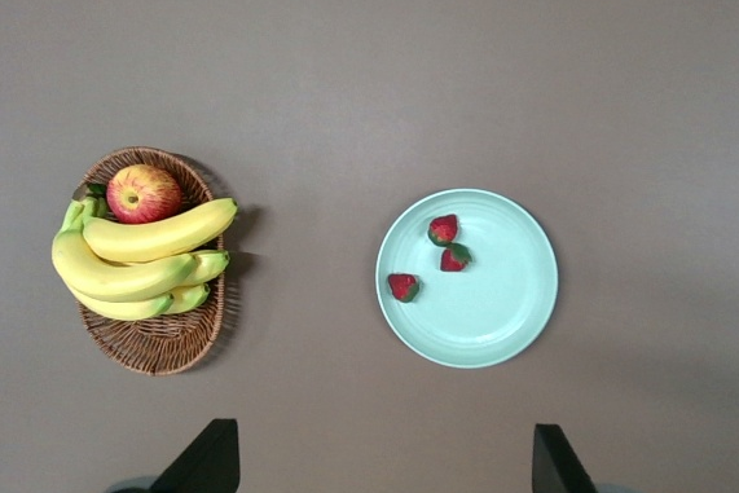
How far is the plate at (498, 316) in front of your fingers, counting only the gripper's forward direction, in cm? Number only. 40.7
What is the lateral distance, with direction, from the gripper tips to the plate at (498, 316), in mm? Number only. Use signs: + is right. 101
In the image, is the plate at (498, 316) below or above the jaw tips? above
